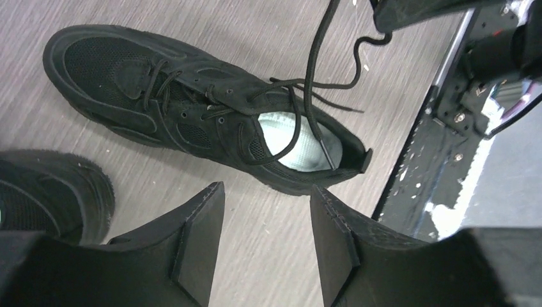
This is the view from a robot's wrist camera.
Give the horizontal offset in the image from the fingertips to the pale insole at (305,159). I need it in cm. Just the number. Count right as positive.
+3.3
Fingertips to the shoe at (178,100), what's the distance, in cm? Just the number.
11.1
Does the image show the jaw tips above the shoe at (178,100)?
no
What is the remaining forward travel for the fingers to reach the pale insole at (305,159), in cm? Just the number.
6.8
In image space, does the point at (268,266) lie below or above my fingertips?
below
